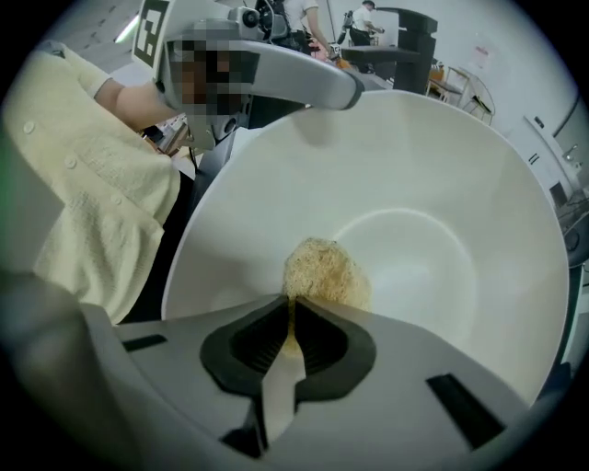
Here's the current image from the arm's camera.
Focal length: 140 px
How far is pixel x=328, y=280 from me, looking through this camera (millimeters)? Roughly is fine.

111 mm

